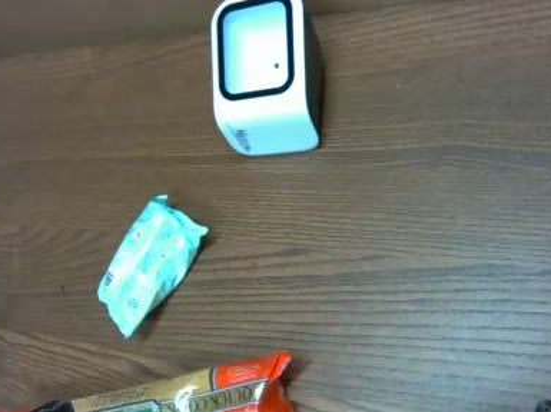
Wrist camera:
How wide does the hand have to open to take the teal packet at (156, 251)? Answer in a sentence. The teal packet at (156, 251) is roughly 7.0 cm across.
